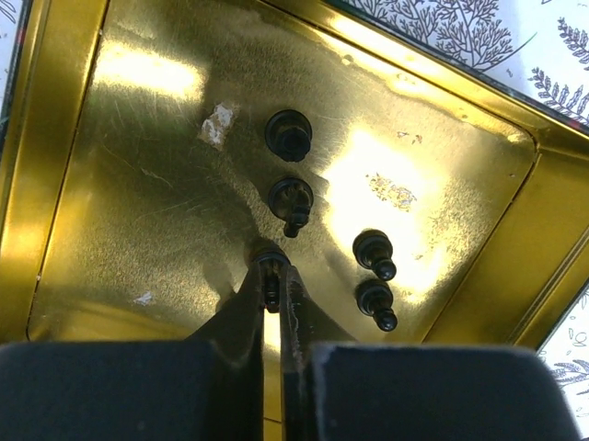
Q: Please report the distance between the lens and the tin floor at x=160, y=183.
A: 152 mm
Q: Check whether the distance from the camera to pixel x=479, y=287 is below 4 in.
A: Nope
